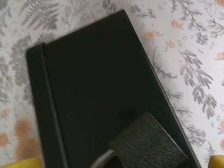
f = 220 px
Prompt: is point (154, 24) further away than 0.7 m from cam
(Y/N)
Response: N

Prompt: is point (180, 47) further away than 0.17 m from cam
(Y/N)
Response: Y

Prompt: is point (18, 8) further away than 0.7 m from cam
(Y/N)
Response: N

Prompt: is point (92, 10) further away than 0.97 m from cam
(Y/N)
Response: N

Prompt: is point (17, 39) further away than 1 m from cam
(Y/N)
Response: N

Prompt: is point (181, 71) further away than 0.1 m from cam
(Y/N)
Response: Y

